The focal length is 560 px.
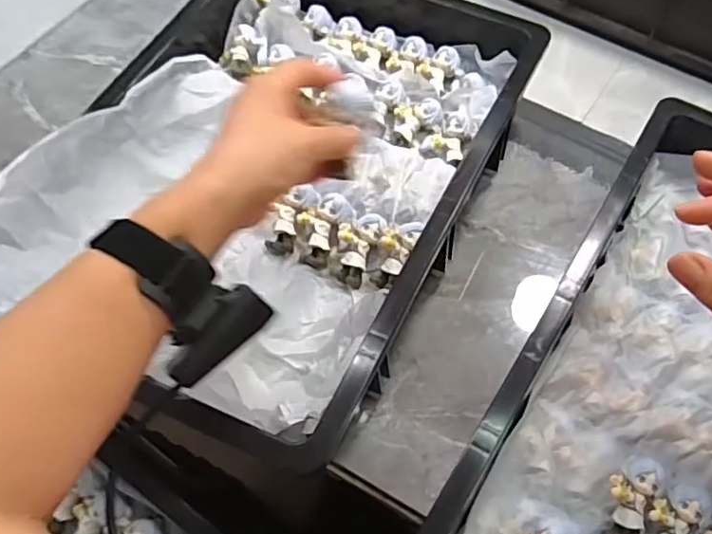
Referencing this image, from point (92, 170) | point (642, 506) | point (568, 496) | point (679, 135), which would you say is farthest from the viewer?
point (92, 170)

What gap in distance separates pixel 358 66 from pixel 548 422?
364 millimetres

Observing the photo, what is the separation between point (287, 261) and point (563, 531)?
0.966 ft

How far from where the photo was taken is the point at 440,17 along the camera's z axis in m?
0.586

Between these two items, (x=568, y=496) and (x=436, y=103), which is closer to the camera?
(x=568, y=496)

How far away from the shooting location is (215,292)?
33.3 cm

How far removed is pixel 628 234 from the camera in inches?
18.25

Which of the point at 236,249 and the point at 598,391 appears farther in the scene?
the point at 236,249

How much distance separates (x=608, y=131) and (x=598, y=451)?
1.089ft

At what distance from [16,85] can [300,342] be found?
1.335 feet

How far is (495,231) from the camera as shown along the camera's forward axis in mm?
509

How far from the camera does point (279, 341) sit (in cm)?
43.1

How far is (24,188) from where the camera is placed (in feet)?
1.462

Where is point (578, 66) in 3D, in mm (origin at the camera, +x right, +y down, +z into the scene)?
(234, -205, 590)

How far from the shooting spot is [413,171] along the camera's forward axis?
1.572 feet

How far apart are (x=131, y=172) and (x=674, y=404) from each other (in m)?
0.465

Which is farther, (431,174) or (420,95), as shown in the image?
(420,95)

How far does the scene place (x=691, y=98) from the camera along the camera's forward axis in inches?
21.59

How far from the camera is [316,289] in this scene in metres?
0.454

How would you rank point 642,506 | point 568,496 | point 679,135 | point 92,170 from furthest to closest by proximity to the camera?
point 92,170, point 679,135, point 568,496, point 642,506

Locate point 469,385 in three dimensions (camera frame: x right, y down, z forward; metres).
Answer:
(0.094, 0.098, 0.442)

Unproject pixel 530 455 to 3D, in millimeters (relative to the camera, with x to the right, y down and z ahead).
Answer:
(126, 136, 374)

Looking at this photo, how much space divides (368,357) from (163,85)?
29.3 cm
